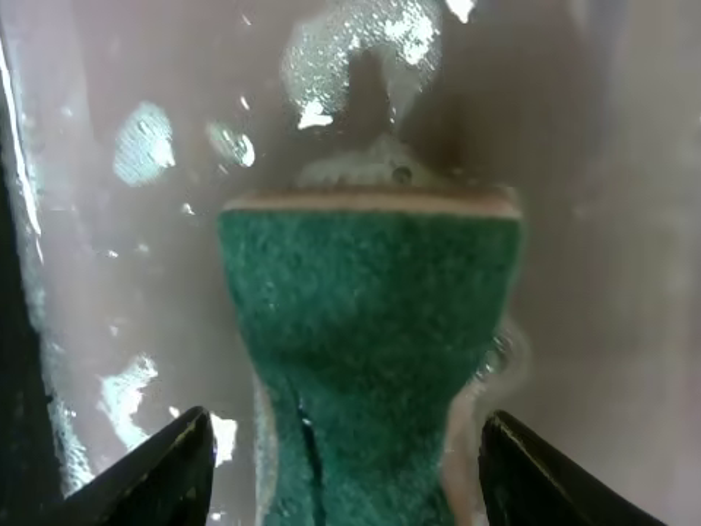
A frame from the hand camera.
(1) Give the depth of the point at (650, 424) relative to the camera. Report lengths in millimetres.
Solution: 110 mm.
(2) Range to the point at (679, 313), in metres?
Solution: 0.103 m.
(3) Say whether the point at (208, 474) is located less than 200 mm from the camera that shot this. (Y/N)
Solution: Y.
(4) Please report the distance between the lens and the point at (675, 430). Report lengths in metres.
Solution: 0.110 m.
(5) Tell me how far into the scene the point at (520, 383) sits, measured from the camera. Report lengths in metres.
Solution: 0.110 m.
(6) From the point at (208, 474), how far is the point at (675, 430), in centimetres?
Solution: 10.5 cm.
